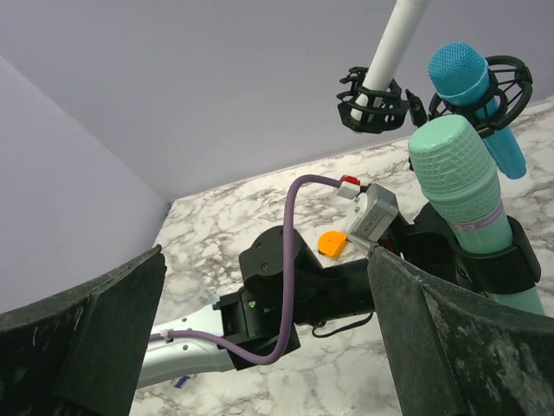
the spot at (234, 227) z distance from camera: 0.941 meters
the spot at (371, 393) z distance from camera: 0.516 meters
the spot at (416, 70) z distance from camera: 0.723 meters
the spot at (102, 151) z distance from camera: 1.053 meters
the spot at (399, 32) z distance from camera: 0.391 meters
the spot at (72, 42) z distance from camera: 0.807 meters
